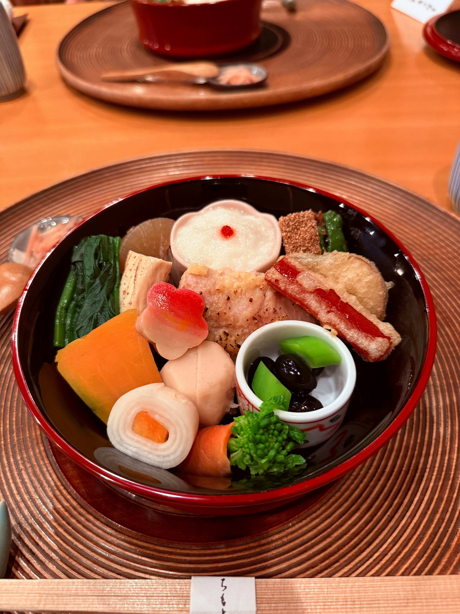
Query: Does the kabocha pumpkin wedge fall at a range of less than 0.6 meters from the camera?
Result: Yes.
Query: Distance between the green leafy vegetable near (89, 288) and the kabocha pumpkin wedge near (108, 363) please
[m]
Result: 0.057 meters.
Query: Find the depth of the red lacquer bowl near (368, 397). [m]
Result: 0.270 meters.
Query: How far does the ceramic cup near (324, 390) lie from the point of view of this shot? [m]
Result: 0.273 meters.
Query: Distance between the point at (150, 144) and the wooden spoon near (173, 68) please
[m]
Result: 0.092 meters.
Query: Quick one: depth of the green leafy vegetable near (89, 288)? [m]
Result: 0.297 meters.
